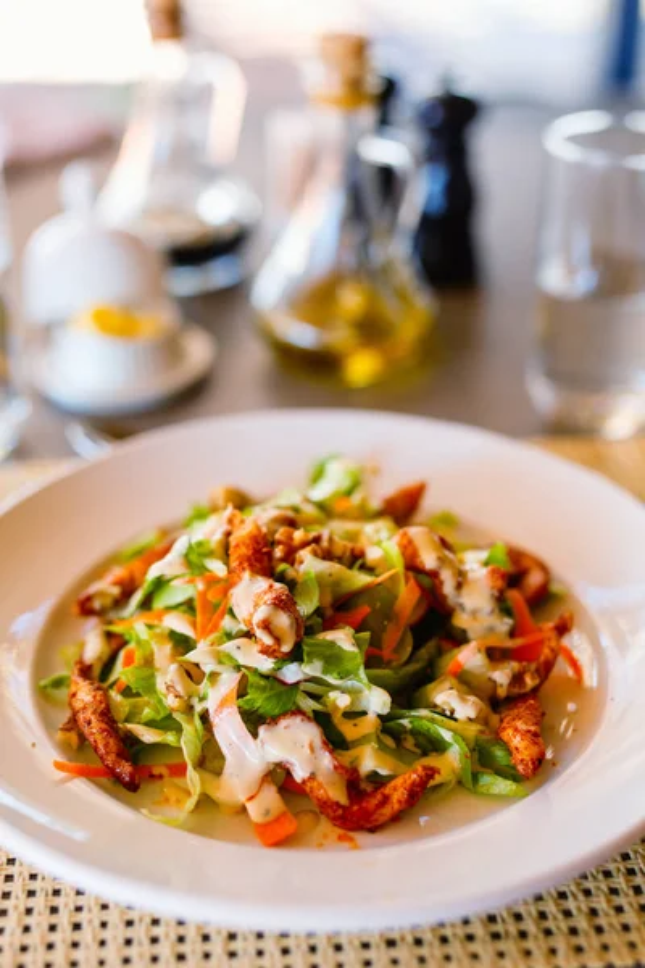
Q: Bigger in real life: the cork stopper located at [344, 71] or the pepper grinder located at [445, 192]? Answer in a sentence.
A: Between the pepper grinder located at [445, 192] and the cork stopper located at [344, 71], the bigger item is the pepper grinder.
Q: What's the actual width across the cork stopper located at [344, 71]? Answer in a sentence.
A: The span of the cork stopper located at [344, 71] from edge to edge is 1.0 inches.
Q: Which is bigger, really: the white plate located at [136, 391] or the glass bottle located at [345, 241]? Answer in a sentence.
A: Between the white plate located at [136, 391] and the glass bottle located at [345, 241], the physically larger object is the glass bottle.
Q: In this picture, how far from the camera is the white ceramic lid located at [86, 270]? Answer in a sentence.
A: Looking through the camera, the white ceramic lid located at [86, 270] is about 34.4 inches away.
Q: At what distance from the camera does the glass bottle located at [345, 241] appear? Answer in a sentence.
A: Measured from the camera, the glass bottle located at [345, 241] is 35.2 inches away.
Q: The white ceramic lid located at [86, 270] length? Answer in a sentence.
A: The real-world length of the white ceramic lid located at [86, 270] comes to approximately 2.9 inches.
